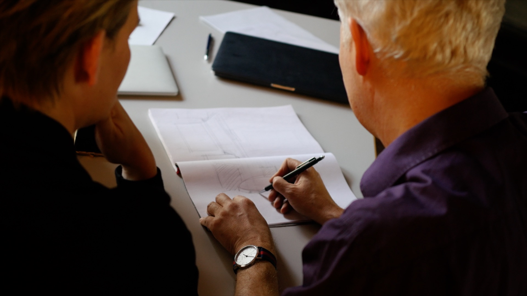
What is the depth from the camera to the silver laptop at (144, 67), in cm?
131.9
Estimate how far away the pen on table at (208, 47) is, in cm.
155.3
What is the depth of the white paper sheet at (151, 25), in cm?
160.8
